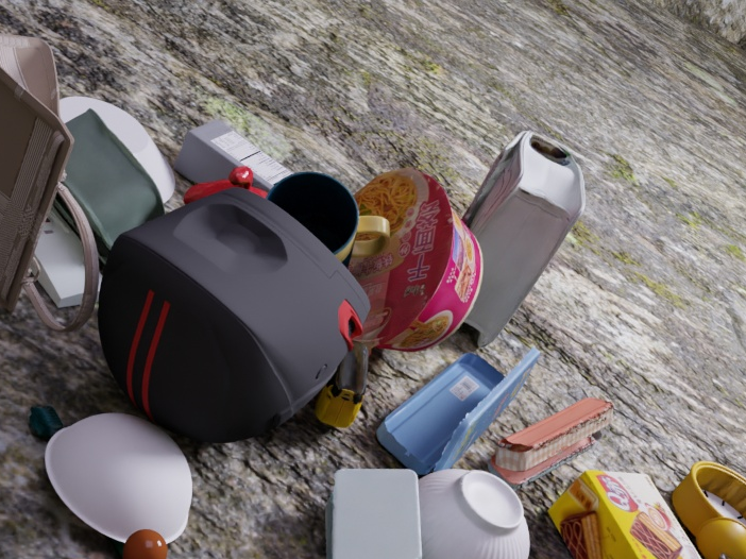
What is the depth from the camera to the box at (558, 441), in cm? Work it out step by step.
Edges: (490, 470), (613, 408)
True span parallel to the image plane ≈ 13.5 cm
Span in pixels = √((613 − 490)² + (470 − 408)²) = 138 px
Focal length ≈ 980 px
Distance = focal length × true span ÷ span in pixels = 980 × 13.5 ÷ 138 = 95.9 cm
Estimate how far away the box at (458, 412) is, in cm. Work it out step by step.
Edges: (533, 347), (411, 469)
True span parallel to the image plane ≈ 16.1 cm
Span in pixels = √((533 − 411)² + (469 − 347)²) = 173 px
Distance = focal length × true span ÷ span in pixels = 980 × 16.1 ÷ 173 = 91.2 cm
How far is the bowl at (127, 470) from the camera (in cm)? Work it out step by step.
Edges: (47, 475), (192, 475)
True span parallel to the image plane ≈ 9.9 cm
Span in pixels = 192 − 47 = 145 px
Distance = focal length × true span ÷ span in pixels = 980 × 9.9 ÷ 145 = 66.9 cm
